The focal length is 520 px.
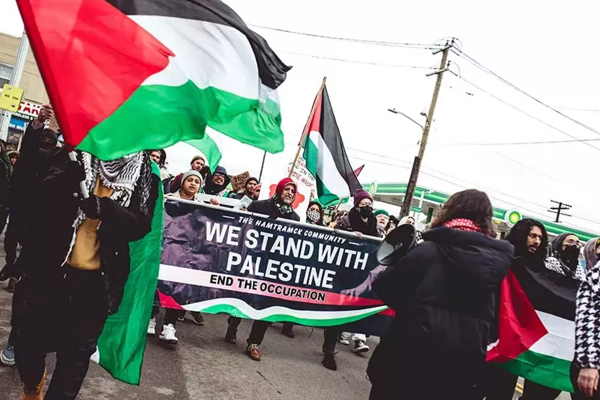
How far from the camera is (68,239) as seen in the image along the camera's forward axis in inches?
120

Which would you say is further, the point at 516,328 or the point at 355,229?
the point at 355,229

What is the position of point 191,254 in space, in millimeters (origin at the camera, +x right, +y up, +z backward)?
(-1176, -588, -5566)

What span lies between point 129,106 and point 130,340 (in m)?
1.53

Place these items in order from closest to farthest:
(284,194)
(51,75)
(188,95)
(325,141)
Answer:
(51,75) → (188,95) → (284,194) → (325,141)

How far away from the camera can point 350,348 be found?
731 cm

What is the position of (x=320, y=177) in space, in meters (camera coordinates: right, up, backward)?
(0.30, 0.34, -7.63)

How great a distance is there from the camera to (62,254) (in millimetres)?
3039

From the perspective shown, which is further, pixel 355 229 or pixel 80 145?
pixel 355 229

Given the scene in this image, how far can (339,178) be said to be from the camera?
303 inches

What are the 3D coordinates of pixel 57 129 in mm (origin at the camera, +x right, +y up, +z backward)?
(-1583, 463, -3342)

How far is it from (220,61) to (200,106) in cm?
35

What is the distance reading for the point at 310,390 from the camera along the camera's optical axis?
496cm

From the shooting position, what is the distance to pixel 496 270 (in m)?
2.66

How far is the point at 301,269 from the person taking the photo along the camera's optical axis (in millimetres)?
5885

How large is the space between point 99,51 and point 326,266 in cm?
383

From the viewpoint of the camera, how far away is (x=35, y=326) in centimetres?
302

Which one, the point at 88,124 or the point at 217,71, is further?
the point at 217,71

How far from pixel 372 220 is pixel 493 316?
4.17 meters

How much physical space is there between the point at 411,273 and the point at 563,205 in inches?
2373

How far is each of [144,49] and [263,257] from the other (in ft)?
10.6

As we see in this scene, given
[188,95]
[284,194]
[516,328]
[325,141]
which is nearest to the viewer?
[188,95]

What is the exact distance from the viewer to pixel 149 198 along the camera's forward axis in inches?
127
